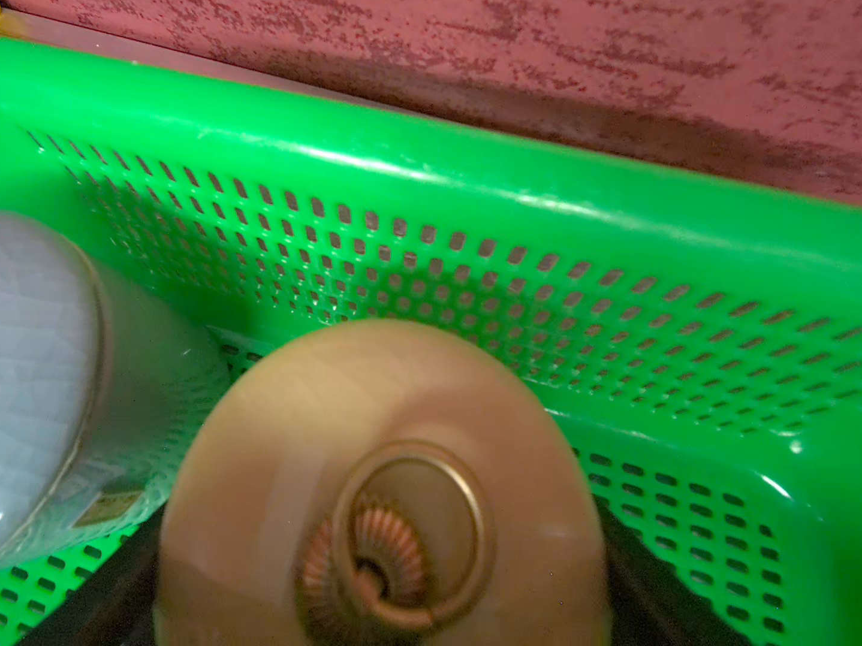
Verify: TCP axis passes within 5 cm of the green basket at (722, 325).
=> nope
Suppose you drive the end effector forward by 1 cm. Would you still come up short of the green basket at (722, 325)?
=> yep
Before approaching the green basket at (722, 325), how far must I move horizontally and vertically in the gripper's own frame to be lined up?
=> 8.4 cm to the right, then 3.5 cm up
